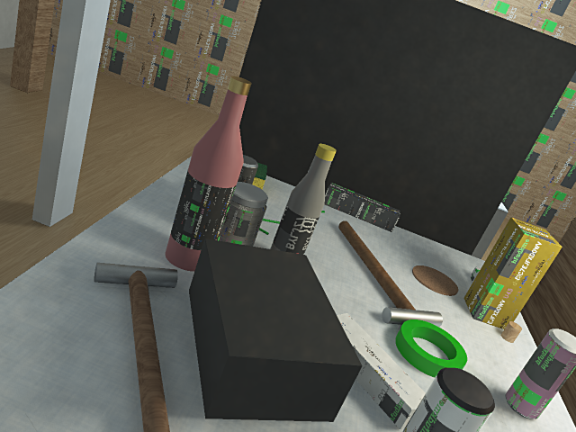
The camera is separated from the surface at x=310, y=212 by 82.2 cm.
Measured in 3D, the distance from the box located at x=267, y=337 to the surface at x=561, y=347 is 42.5 cm.
The hammer located at x=388, y=284 lies at a distance from the bottle located at x=304, y=205 of about 23.8 cm.
